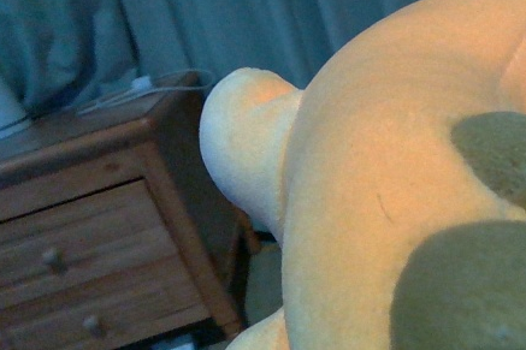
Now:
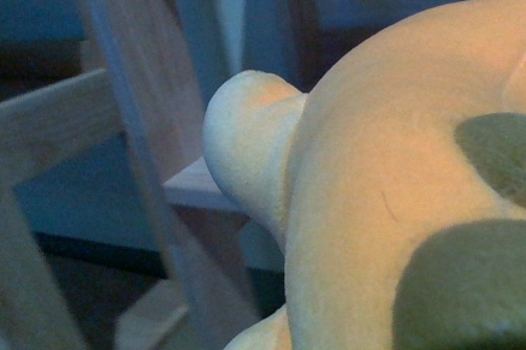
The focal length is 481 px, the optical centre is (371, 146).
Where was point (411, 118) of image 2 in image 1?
moved
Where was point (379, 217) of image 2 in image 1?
moved
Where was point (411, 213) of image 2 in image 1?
moved
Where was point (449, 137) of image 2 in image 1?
moved
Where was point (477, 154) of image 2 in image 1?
moved
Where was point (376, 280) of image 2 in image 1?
moved
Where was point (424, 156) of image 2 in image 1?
moved
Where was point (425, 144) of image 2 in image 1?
moved
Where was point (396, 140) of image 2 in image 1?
moved
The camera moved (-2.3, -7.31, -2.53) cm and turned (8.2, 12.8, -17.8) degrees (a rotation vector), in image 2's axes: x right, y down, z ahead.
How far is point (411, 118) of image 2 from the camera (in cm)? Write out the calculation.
In image 1: it moved, so can't triangulate
Depth by eye ≈ 7.6 cm
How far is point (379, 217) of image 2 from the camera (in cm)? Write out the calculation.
In image 1: it moved, so can't triangulate
Depth by eye ≈ 6.6 cm
